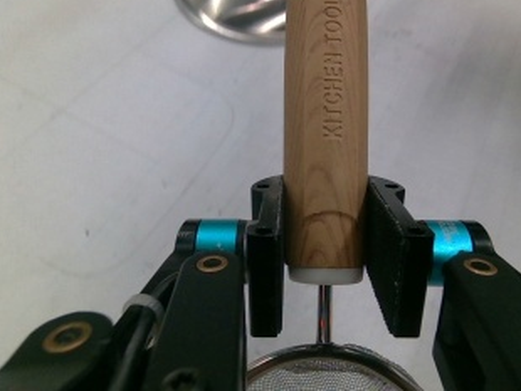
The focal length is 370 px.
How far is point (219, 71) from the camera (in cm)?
26.2
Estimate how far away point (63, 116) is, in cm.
22.9
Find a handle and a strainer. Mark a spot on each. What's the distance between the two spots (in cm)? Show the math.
Handle: at (326, 32), depth: about 8.7 cm
Strainer: at (321, 366), depth: about 8.6 cm
Difference across the image: about 7.9 cm
Depth difference = 8.7 - 8.6 = 0.1 cm
Total distance = sqrt(difference across the image^2 + depth difference^2) = sqrt(7.9^2 + 0.1^2) = 7.9 cm
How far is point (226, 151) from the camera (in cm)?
23.0
